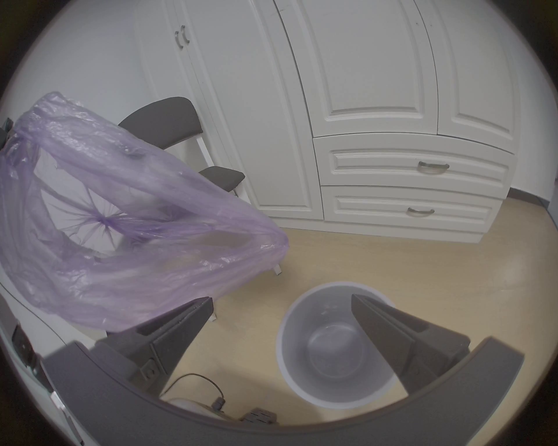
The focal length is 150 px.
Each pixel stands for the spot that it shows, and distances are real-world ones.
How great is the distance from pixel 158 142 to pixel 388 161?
840 millimetres

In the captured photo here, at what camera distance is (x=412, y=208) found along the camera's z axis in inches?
17.84

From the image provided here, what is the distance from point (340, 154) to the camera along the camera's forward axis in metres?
0.457

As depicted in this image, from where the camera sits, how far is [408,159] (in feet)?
1.178

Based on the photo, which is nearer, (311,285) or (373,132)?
(373,132)

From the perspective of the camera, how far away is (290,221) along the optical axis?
79.2cm

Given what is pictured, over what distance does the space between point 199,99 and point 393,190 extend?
86.3 cm

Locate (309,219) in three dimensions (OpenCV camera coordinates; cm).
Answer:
(15.1, -1.9, 72.3)

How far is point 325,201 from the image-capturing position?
0.611 meters

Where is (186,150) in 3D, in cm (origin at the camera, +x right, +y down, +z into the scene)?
(-52.5, -41.3, 72.4)

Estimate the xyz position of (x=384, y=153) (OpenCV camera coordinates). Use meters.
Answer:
(0.333, -0.219, 0.387)

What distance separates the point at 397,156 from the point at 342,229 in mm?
396

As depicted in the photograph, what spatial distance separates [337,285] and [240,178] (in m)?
0.334

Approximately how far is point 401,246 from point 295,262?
47.6 cm

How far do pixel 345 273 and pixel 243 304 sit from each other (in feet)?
1.386

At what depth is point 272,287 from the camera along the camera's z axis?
1.914ft

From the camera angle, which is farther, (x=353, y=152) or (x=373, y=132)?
(x=353, y=152)

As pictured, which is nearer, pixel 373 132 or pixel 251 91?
pixel 373 132

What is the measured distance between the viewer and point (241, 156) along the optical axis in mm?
624

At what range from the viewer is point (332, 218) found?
25.70 inches

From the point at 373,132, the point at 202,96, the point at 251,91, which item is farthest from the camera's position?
the point at 202,96

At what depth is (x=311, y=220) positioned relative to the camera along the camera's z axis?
2.378 feet

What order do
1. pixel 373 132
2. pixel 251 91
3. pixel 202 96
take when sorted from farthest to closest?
pixel 202 96
pixel 251 91
pixel 373 132
